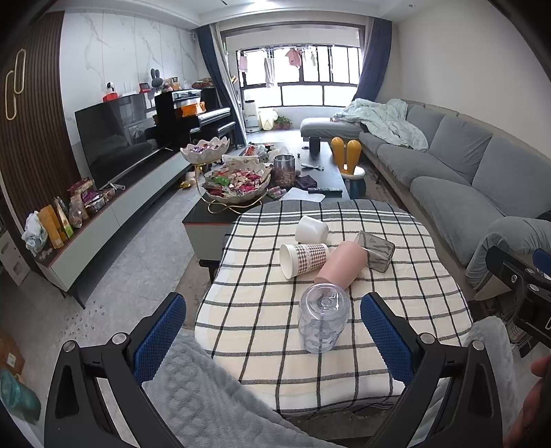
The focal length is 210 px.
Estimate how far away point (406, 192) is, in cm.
121.9
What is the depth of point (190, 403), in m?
0.206
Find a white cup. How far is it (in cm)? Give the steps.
Location: (312, 228)
Opposite edges: (296, 228), (328, 233)
Size in the image = sqrt((328 - 296)^2 + (233 - 228)^2) = 32 px
True size: about 7.9 cm
Distance from the camera = focal length * true size / size in the image = 210 * 7.9 / 32 = 51.8 cm
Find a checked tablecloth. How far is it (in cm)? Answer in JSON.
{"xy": [268, 310], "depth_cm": 38.8}
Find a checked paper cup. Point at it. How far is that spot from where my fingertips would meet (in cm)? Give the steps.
Where the fingertips would meet: pixel (272, 289), depth: about 13.1 cm
Checked paper cup: pixel (303, 259), depth: about 41.4 cm
Forward = object depth - fingertip depth = 41.4 - 13.1 = 28.3 cm
Right of the fingertips: about 6.0 cm
Down from the fingertips: about 1.5 cm
Distance = sqrt(forward^2 + right^2 + down^2) = sqrt(28.3^2 + 6.0^2 + 1.5^2) = 29.0 cm
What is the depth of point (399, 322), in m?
0.074
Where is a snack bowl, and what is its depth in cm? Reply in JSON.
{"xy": [238, 187], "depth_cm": 81.9}
